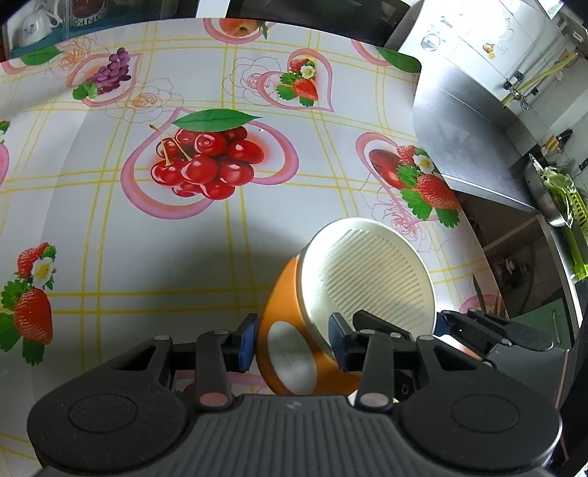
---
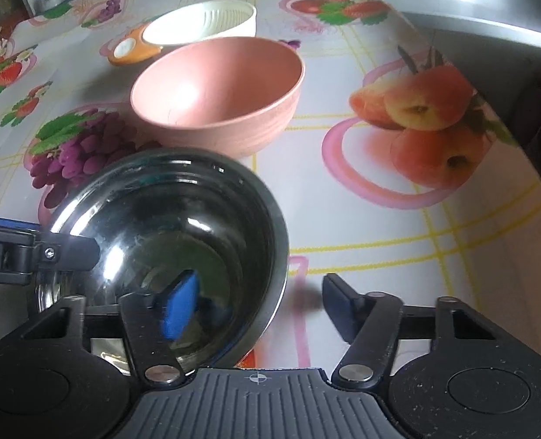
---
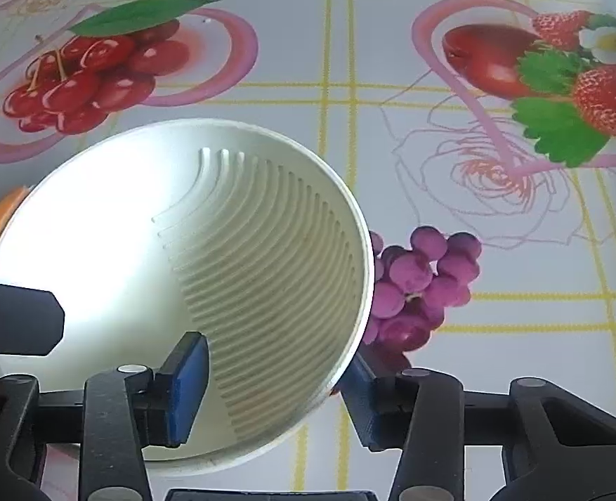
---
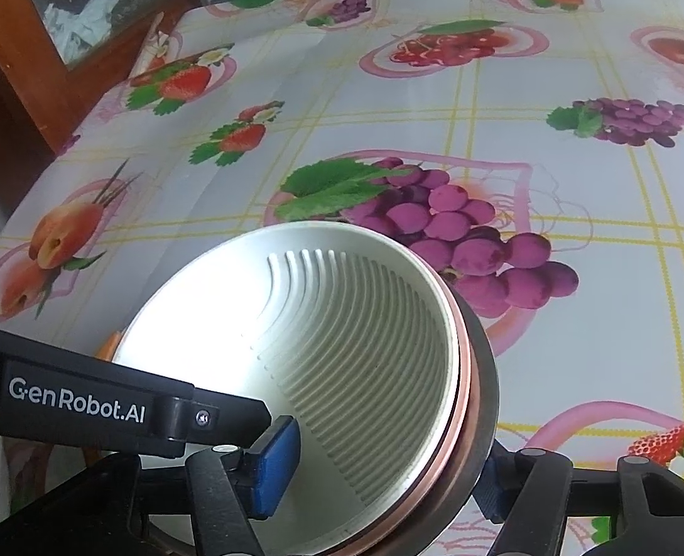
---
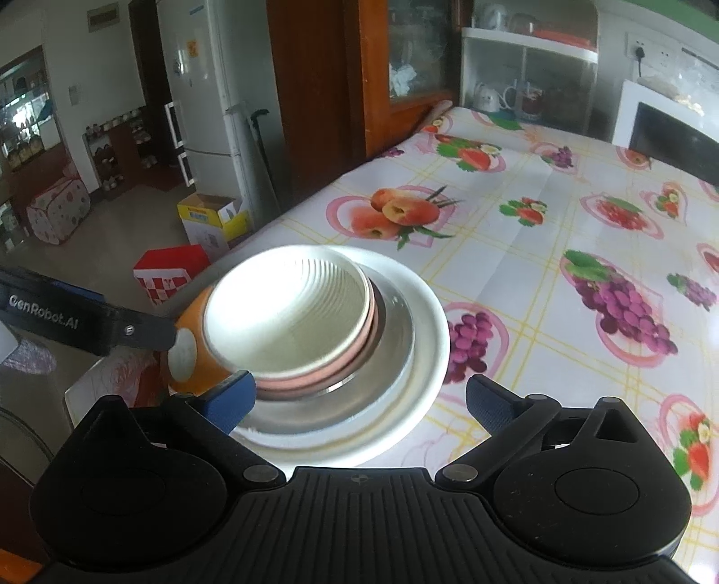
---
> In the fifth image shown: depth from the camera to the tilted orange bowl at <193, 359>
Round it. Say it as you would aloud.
Nineteen centimetres.
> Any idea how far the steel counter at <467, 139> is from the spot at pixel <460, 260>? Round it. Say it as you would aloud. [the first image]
Fifty-one centimetres.
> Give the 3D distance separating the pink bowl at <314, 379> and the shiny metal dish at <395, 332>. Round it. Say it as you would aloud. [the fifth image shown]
Eight centimetres.
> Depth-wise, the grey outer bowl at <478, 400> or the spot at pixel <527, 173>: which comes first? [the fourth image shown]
The grey outer bowl at <478, 400>.
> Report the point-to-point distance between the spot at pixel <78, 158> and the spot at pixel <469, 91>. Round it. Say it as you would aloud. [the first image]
One hundred twenty centimetres.
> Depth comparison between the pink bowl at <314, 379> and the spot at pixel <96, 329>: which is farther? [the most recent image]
The pink bowl at <314, 379>.
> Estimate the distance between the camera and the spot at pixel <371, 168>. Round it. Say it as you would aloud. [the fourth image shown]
Thirty centimetres.
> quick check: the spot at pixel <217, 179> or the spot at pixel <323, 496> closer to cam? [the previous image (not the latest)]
The spot at pixel <323, 496>.
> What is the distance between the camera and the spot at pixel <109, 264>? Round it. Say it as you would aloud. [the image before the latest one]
Thirty-one centimetres.
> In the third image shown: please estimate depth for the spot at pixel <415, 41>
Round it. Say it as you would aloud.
Twenty-eight centimetres.
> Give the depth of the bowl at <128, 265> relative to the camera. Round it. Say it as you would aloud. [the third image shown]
Sixteen centimetres.
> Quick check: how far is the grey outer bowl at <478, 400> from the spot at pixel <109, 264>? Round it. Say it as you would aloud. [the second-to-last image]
Twenty-nine centimetres.
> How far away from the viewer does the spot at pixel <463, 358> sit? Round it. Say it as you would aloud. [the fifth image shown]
Twenty-seven centimetres.
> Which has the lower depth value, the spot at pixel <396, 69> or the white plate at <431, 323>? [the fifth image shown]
The white plate at <431, 323>.
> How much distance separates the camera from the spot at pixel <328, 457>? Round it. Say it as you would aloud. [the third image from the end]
Sixteen centimetres.
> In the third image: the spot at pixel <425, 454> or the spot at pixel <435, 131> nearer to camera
The spot at pixel <425, 454>.
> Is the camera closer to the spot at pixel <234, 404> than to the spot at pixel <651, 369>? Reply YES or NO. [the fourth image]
YES.
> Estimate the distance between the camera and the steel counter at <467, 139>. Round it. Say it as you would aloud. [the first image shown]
Sixty centimetres.
